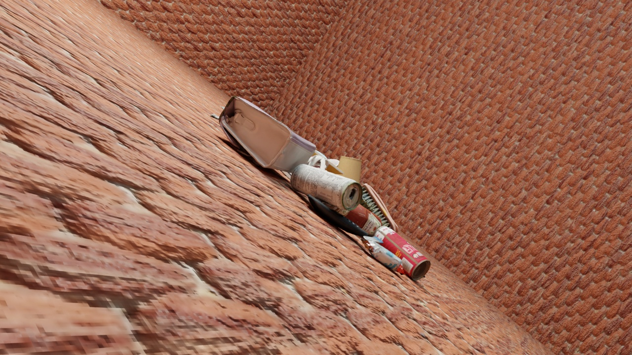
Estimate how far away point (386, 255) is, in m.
0.819
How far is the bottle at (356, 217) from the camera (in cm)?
96.9
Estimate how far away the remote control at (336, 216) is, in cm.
84.4
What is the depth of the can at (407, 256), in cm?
97.6
